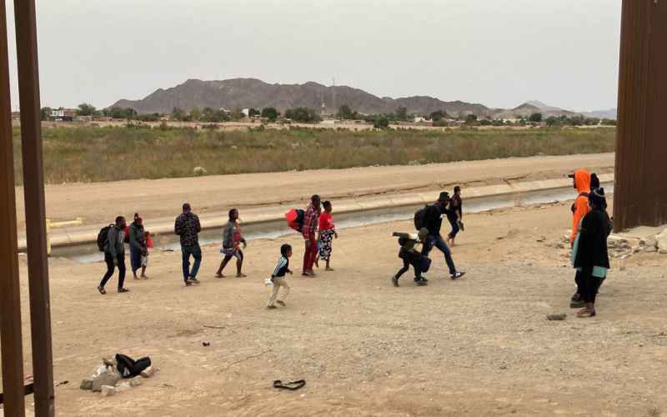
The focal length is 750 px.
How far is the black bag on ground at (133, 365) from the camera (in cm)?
814.8
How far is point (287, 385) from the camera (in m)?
7.664
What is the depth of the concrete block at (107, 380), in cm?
790.6
